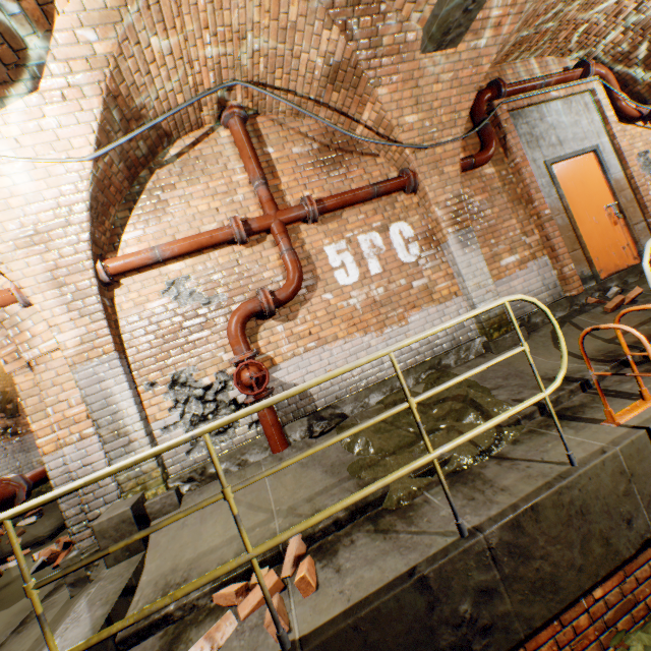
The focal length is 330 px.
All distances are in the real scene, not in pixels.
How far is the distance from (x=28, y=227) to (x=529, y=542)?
5112 mm

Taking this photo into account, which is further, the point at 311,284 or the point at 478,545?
the point at 311,284

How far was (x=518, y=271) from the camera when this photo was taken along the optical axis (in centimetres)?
518

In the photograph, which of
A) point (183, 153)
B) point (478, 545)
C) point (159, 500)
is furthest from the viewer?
point (183, 153)

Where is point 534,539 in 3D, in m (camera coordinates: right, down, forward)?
(1.38, 1.41, 2.15)

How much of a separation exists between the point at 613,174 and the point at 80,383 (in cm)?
872

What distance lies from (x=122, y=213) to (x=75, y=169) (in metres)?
0.80

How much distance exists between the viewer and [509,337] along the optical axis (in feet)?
15.3

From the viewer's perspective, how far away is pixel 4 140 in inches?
115

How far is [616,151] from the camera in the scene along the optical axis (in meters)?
5.82

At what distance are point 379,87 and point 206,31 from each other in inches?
78.7

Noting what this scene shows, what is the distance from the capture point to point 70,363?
3529 mm

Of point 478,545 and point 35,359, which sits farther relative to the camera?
point 35,359

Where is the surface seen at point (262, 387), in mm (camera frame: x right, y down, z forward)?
(-663, 652, 3449)

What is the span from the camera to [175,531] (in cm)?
329

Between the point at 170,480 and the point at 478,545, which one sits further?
the point at 170,480

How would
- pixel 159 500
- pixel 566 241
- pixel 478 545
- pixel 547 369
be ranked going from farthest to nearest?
pixel 566 241 → pixel 547 369 → pixel 159 500 → pixel 478 545

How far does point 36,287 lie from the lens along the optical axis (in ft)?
11.3

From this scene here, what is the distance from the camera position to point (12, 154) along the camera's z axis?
300 centimetres

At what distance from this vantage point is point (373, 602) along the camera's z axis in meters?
1.90

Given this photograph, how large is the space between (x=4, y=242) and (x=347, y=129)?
14.2 feet

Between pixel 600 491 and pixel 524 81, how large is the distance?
628 centimetres

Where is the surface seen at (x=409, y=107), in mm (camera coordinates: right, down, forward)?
(1100, -2859, 4266)
